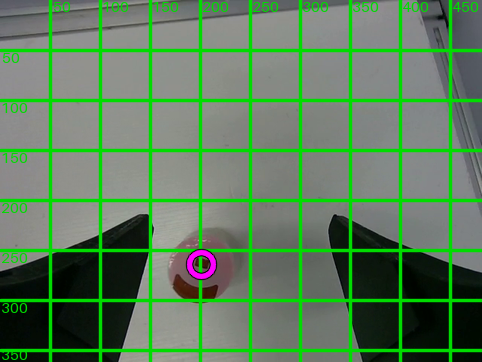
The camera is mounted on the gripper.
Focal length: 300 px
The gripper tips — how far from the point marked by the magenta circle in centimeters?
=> ~7.8 centimetres
